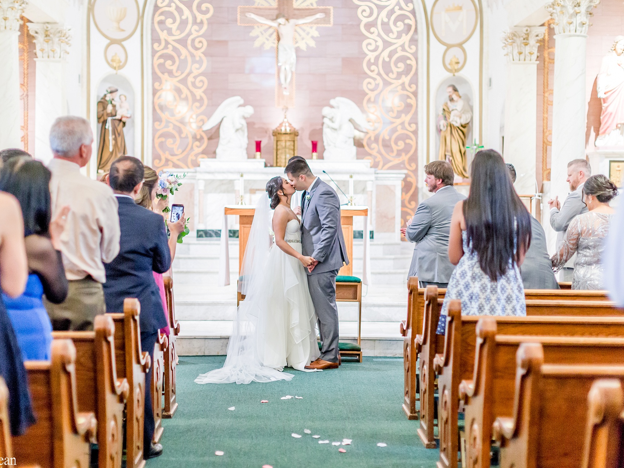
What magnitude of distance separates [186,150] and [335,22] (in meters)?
3.50

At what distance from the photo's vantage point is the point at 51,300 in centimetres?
219

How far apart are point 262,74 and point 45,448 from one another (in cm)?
1010

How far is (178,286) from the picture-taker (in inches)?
333

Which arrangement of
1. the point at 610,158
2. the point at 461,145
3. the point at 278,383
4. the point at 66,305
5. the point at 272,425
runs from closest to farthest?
the point at 66,305, the point at 272,425, the point at 278,383, the point at 610,158, the point at 461,145

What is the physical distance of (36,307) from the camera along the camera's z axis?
2253mm

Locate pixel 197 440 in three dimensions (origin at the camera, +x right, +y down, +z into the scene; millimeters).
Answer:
(-629, 1132, 3512)

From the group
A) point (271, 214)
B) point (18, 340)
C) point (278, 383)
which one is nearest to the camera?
point (18, 340)

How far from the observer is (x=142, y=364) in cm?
305

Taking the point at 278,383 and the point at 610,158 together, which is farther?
the point at 610,158

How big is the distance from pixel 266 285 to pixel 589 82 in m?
7.56

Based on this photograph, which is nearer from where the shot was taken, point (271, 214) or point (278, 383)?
point (278, 383)

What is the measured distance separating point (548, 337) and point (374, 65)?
964 cm

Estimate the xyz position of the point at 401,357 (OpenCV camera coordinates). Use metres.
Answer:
(0.81, 1.11, 5.85)

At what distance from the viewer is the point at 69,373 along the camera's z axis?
1.90 m

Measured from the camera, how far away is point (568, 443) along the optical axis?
205 centimetres

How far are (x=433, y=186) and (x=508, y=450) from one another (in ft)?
8.79

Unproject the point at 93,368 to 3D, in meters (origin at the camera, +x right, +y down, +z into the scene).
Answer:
(-0.83, 0.52, 2.44)

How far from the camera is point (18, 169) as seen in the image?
2200mm

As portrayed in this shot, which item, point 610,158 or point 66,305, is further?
point 610,158

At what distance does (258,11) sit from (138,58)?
7.41 ft

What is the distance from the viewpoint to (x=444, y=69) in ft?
37.6

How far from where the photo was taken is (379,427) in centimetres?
381
